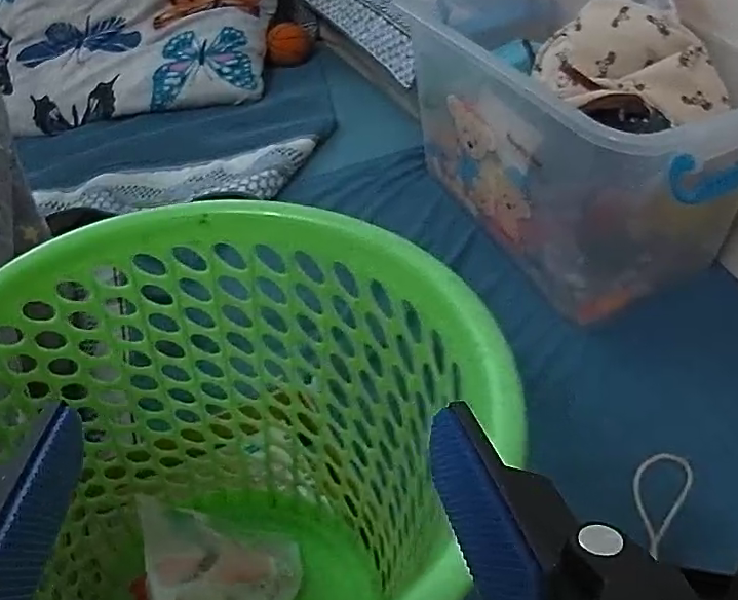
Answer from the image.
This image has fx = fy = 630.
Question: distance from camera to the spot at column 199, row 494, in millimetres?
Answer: The camera is separated from the spot at column 199, row 494 by 414 mm.

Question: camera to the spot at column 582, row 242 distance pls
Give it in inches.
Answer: The distance between the lens and the spot at column 582, row 242 is 23.5 in.

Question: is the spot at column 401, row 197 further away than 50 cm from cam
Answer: Yes.

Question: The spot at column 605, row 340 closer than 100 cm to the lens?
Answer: Yes.

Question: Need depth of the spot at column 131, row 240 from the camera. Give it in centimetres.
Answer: Measured from the camera, the spot at column 131, row 240 is 32.3 cm away.

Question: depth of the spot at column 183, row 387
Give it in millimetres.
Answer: From where the picture was taken, the spot at column 183, row 387 is about 382 mm away.

